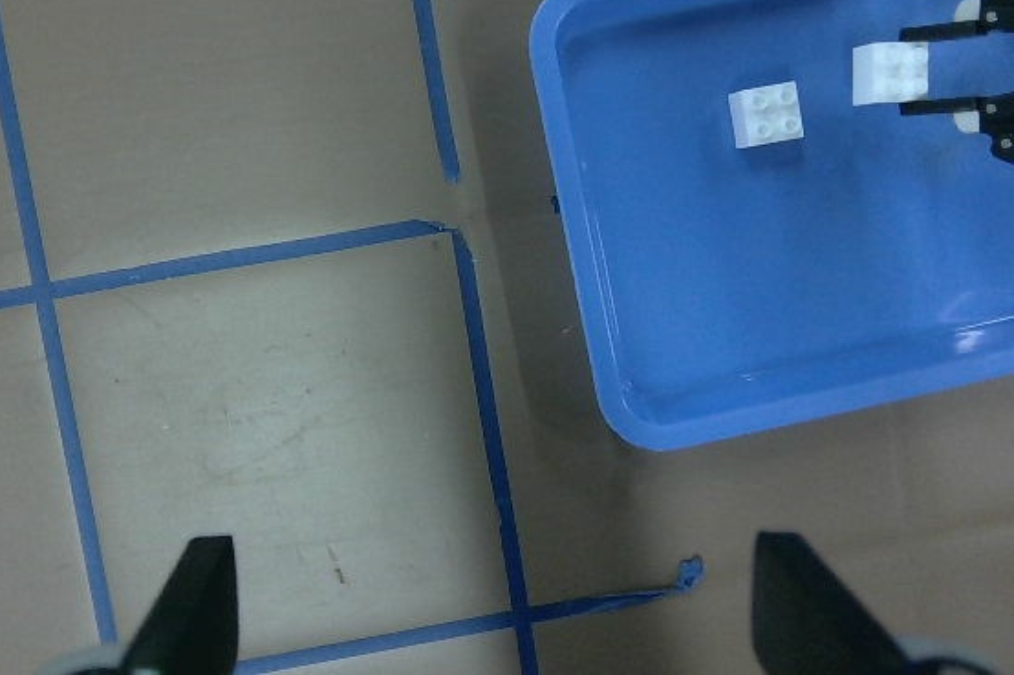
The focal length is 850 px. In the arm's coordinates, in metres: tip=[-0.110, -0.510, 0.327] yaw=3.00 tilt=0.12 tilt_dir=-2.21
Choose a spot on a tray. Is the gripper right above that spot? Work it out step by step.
Tray: pixel (758, 328)
Spot straight below the gripper: (427, 332)
Error right in the picture ≈ 0.196 m
Error up in the picture ≈ -0.001 m
Picture right, in the arm's axes = (cos(yaw), sin(yaw)) = (cos(3.00), sin(3.00)) = (-0.990, 0.141)
Picture up, in the arm's axes = (-sin(yaw), cos(yaw)) = (-0.141, -0.990)
Move = error right × picture right + error up × picture up = 0.196 × (-0.990, 0.141) + (-0.001) × (-0.141, -0.990) = (-0.194, 0.029) m
Goal = tip + move = (-0.110, -0.510) + (-0.194, 0.029) = (-0.304, -0.481) m
Distance to move = √((-0.194)² + 0.029²) = 0.196 m
Lined up (within 0.02 m)? 0.196 ≥ 0.02, so no
